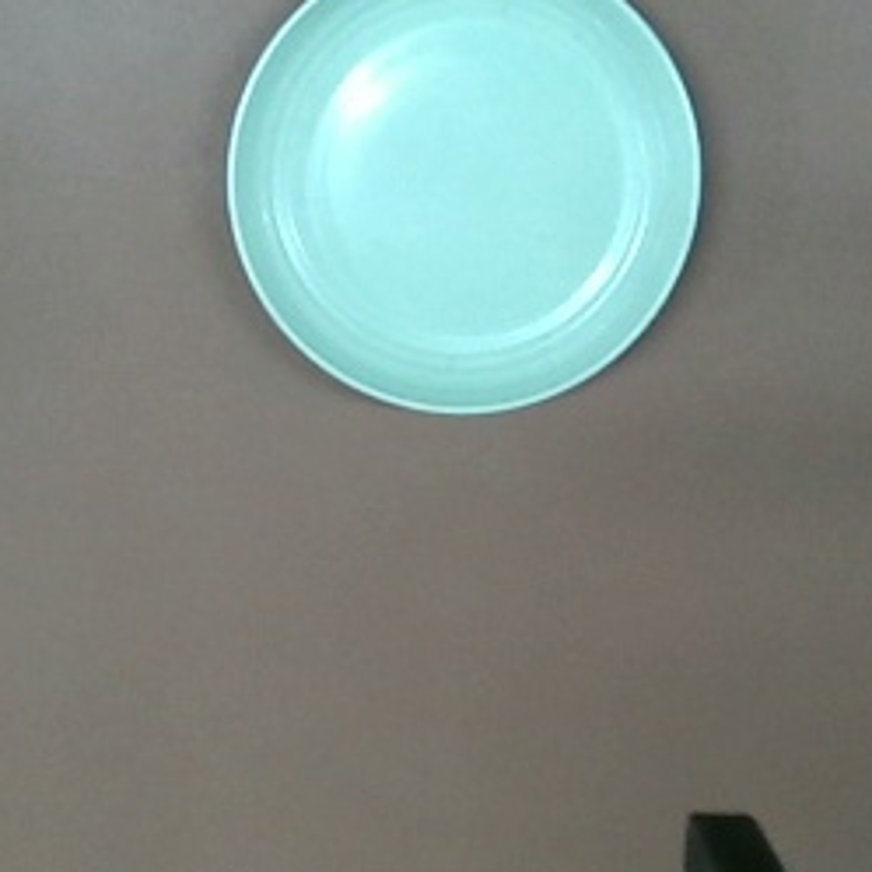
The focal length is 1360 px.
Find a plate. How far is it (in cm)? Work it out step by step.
Pixel: (467, 159)
Edges: (229, 176), (698, 176)
Apparent span = 698 − 229 = 469 px
Actual span ≈ 19.9 cm
Distance from the camera = focal length × actual span ÷ apparent span = 1360 × 19.9 ÷ 469 = 57.7 cm
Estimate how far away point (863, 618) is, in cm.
62.5
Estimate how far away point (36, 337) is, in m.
0.627
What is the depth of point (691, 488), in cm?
61.8
